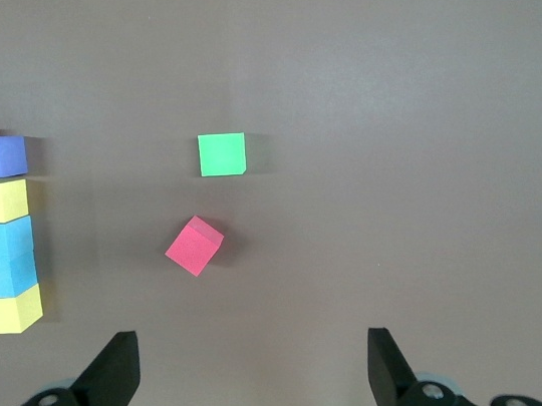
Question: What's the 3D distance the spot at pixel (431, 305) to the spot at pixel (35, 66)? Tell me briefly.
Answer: Around 29.7 in, point to point.

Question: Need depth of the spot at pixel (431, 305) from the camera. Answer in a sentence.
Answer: That's 26.1 in.

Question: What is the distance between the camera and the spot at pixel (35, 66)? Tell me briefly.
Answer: Close to 23.8 in.

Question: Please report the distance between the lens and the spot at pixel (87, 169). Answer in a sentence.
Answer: The depth is 24.9 in.

